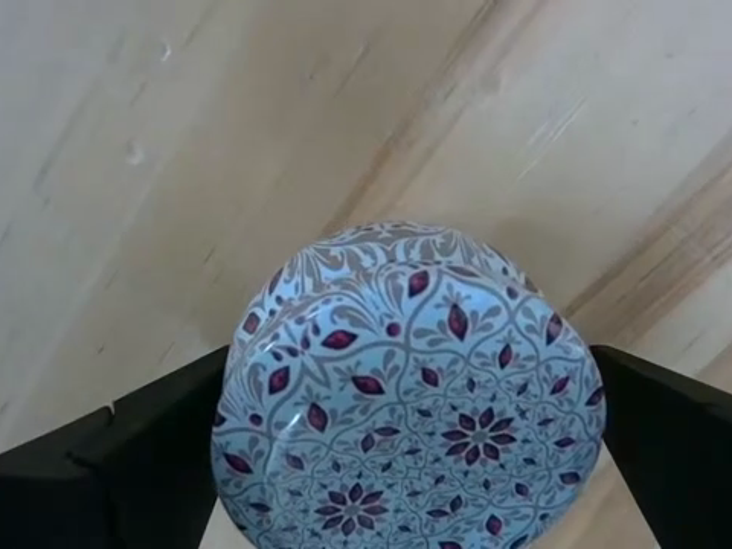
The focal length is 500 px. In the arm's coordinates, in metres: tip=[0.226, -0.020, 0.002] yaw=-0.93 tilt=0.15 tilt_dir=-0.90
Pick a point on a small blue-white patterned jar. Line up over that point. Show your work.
Small blue-white patterned jar: pixel (407, 412)
Spot straight below the gripper: (420, 365)
Gap right in the image ≈ -0.010 m
Gap up in the image ≈ 0.014 m (measured in the arm's xy plane; from this camera angle, the point appears below the landing spot)
Image right, in the arm's axes = (cos(yaw), sin(yaw)) = (cos(-0.93), sin(-0.93)) = (0.598, -0.802)
Image up, in the arm's axes = (-sin(yaw), cos(yaw)) = (0.802, 0.598)
Move = gap right · image right + gap up · image up = -0.010 · (0.598, -0.802) + 0.014 · (0.802, 0.598) = (0.005, 0.016) m
Goal = tip + move = (0.226, -0.020) + (0.005, 0.016) = (0.231, -0.004) m
Length of the move = √(0.005² + 0.016²) = 0.017 m
Lined up already (within 0.02 m)? 0.017 < 0.02, so yes
